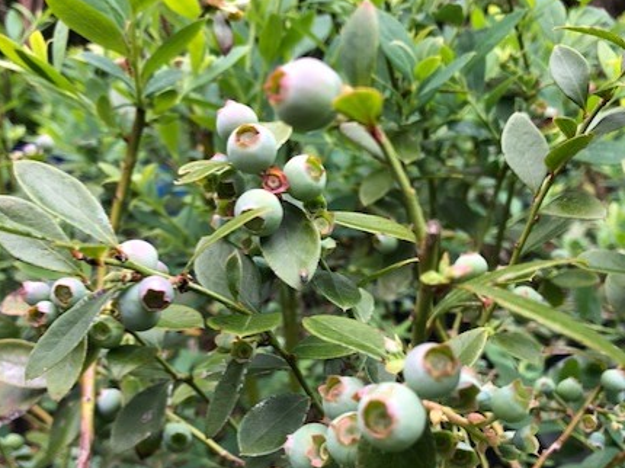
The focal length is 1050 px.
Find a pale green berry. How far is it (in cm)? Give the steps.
Pixel: (391, 416)
Endpoints: (367, 388), (414, 442)
Size in pixels = √((414 - 367)² + (442 - 388)²) = 72 px
Physical size ≈ 1.2 cm
Depth = focal length × physical size / size in pixels = 1050 × 1.2 / 72 = 17.5 cm
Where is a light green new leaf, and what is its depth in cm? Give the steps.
Pixel: (64, 199)
Endpoints: (16, 162), (115, 237)
Size in pixels = √((115 - 16)² + (237 - 162)²) = 124 px
Physical size ≈ 2.7 cm
Depth = focal length × physical size / size in pixels = 1050 × 2.7 / 124 = 22.9 cm
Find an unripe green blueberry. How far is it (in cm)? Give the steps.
Pixel: (304, 93)
Endpoints: (271, 74), (333, 111)
Size in pixels = √((333 - 271)² + (111 - 74)²) = 72 px
Physical size ≈ 1.2 cm
Depth = focal length × physical size / size in pixels = 1050 × 1.2 / 72 = 17.5 cm
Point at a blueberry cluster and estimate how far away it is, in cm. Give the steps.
Pixel: (374, 412)
Endpoints: (289, 462), (458, 361)
Size in pixels = √((458 - 289)² + (462 - 361)²) = 197 px
Physical size ≈ 3.4 cm
Depth = focal length × physical size / size in pixels = 1050 × 3.4 / 197 = 18.1 cm
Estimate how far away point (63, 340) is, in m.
0.223
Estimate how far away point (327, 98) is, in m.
0.171
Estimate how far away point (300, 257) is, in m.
0.219
